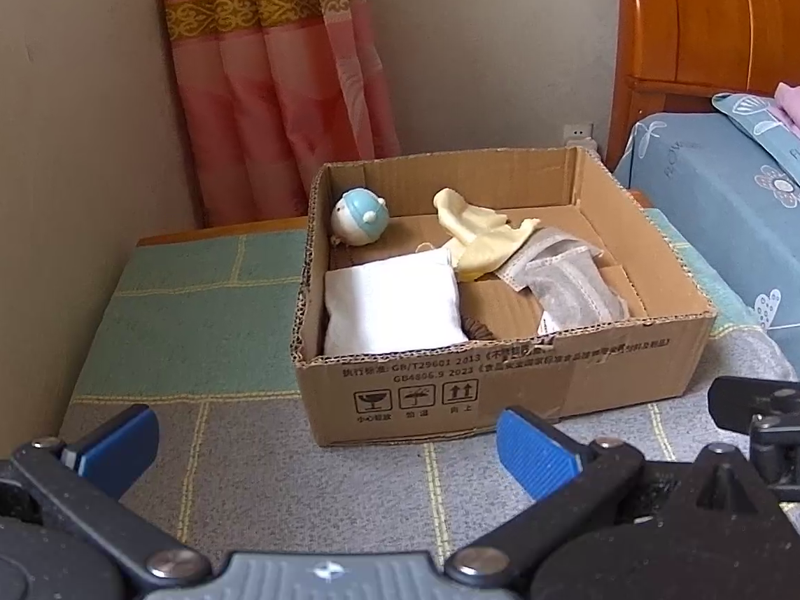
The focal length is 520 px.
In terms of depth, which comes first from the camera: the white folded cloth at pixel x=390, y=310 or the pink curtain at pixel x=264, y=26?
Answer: The white folded cloth is closer.
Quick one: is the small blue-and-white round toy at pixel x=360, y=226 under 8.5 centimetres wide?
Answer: yes
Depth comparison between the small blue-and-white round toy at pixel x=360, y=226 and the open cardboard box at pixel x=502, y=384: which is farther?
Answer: It would be the small blue-and-white round toy.
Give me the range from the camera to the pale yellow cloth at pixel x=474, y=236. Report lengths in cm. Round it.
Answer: About 41 centimetres from the camera.
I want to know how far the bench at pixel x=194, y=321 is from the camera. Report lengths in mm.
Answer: 424 millimetres.
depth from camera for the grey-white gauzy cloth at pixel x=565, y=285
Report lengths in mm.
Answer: It's 344 millimetres away.
